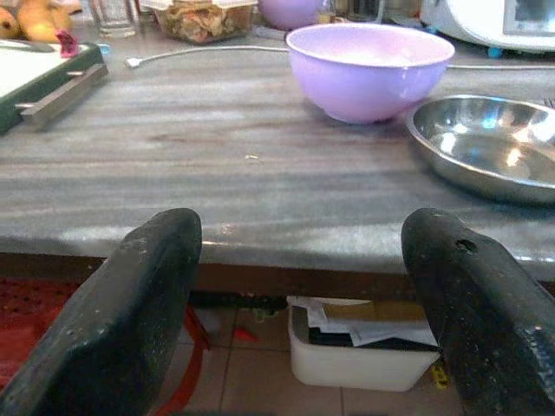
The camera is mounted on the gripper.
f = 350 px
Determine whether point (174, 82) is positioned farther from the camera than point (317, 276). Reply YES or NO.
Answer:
YES
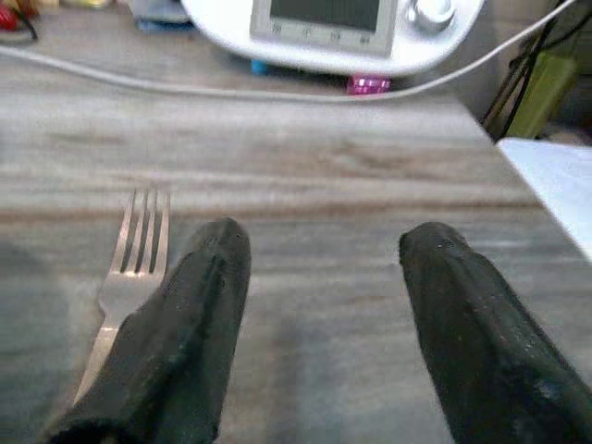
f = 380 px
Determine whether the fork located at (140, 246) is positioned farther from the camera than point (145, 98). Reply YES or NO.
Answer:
NO
